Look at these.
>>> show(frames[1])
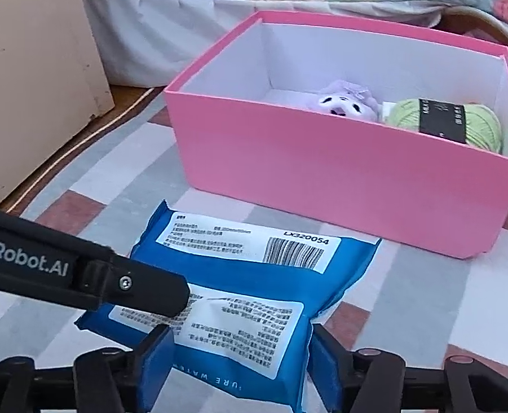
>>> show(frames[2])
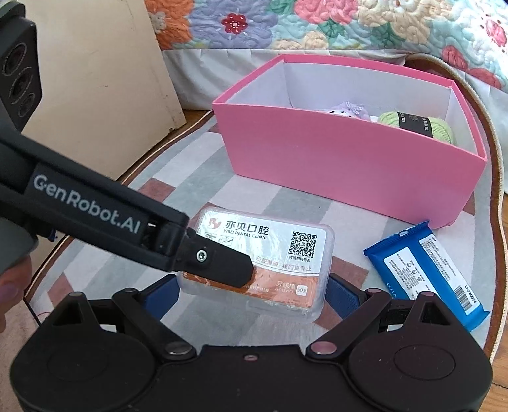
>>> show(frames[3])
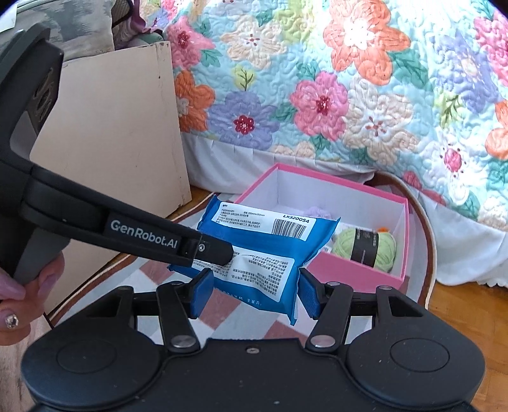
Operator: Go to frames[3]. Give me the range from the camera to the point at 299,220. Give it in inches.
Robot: 5.8 in
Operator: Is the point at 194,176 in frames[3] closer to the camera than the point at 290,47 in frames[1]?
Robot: no
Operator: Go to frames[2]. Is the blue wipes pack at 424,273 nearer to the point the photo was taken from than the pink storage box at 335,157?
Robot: yes
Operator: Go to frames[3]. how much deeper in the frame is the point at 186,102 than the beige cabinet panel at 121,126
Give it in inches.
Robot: 5.4 in
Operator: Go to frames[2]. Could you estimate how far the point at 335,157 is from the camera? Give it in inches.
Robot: 8.9 in
